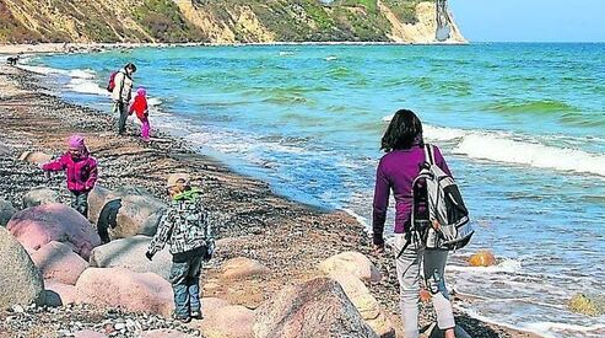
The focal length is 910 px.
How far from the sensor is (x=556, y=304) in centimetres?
832

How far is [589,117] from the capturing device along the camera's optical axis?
1049 inches

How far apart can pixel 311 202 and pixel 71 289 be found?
6.69m

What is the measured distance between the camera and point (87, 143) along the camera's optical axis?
17.7 meters

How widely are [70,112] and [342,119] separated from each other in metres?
7.83

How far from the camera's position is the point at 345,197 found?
13.8m

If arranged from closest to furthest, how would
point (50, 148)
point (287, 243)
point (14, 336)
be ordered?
point (14, 336) < point (287, 243) < point (50, 148)

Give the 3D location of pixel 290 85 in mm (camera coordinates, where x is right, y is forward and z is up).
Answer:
(-567, 41888, 3839)

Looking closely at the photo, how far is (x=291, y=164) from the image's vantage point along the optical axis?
1722 centimetres

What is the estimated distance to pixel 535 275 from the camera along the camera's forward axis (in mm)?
9256

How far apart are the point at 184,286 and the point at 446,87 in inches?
1392

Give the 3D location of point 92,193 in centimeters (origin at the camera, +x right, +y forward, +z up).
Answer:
(-224, 966, -26)

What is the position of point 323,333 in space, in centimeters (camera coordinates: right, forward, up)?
(13, 551, -99)

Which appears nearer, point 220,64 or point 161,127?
point 161,127

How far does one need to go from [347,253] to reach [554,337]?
230cm

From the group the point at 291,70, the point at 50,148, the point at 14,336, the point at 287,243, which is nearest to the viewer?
the point at 14,336

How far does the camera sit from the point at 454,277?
29.9 ft

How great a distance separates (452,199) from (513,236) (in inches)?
209

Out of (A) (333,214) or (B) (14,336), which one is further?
(A) (333,214)

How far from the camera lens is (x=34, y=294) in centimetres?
645

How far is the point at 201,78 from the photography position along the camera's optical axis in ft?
155

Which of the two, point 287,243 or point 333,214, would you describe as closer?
point 287,243

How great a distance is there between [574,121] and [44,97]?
1571cm
